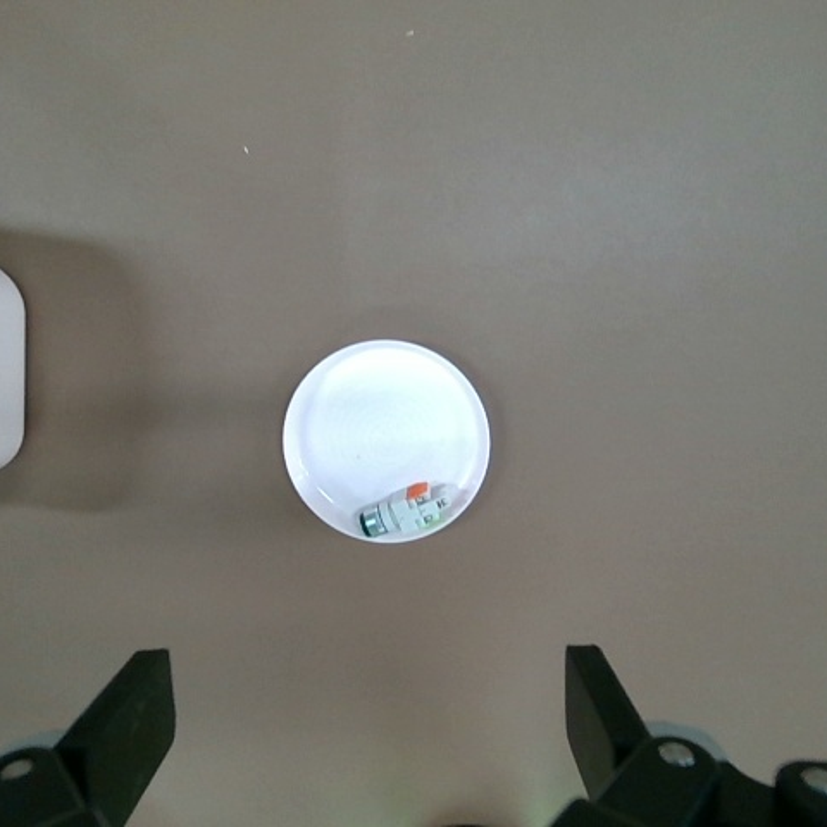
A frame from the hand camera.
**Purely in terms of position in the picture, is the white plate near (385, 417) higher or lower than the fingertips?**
higher

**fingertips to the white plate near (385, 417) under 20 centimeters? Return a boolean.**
false

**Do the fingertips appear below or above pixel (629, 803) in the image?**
above

